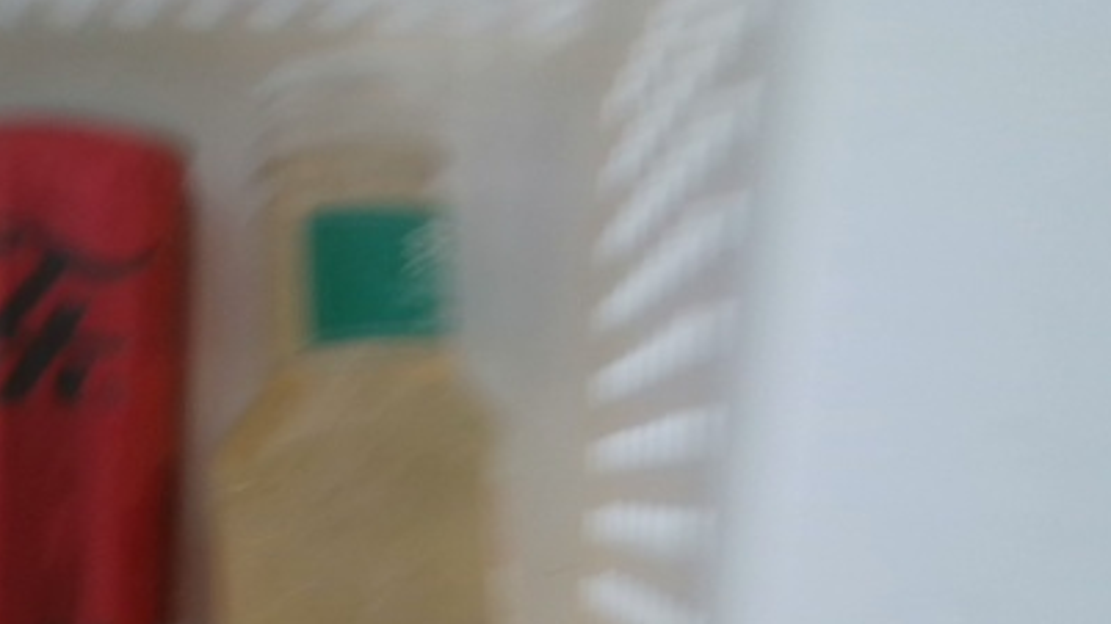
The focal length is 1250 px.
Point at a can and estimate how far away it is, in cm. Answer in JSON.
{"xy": [45, 310], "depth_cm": 22.6}
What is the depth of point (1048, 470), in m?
0.299
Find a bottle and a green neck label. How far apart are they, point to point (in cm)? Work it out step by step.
Bottle: pixel (352, 465), depth ≈ 23.6 cm
Green neck label: pixel (377, 291), depth ≈ 23.9 cm
Offset in the image plane ≈ 3.4 cm
Depth offset = 23.9 - 23.6 = 0.3 cm
Straight-line distance = sqrt(offset in the image plane^2 + depth offset^2) = sqrt(3.4^2 + 0.3^2) = 3.4 cm
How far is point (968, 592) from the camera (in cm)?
29.8
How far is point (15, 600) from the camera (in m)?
0.225
